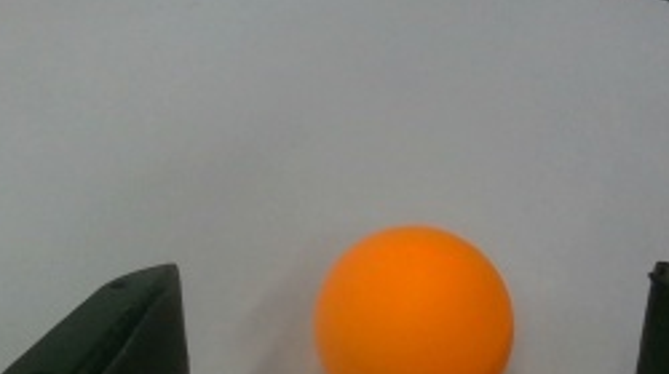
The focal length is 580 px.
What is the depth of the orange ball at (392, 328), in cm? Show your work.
Real size ≈ 3.7 cm
Endpoints: (314, 328), (512, 328)
Size in the image = 512 - 314 = 198 px
Depth = focal length × real size / size in the image = 580 × 3.7 / 198 = 10.8 cm
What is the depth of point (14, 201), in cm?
15.4
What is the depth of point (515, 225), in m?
0.168
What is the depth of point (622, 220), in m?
0.174
